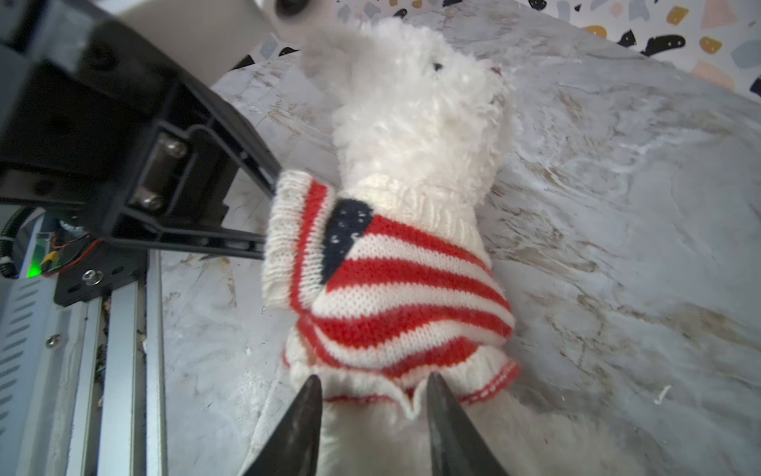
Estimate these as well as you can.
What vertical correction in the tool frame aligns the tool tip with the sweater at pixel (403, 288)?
0.9 inches up.

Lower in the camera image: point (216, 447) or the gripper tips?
Point (216, 447).

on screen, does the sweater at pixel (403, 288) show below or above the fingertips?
Above.

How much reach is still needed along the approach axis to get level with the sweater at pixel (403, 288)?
Around 0.9 inches.

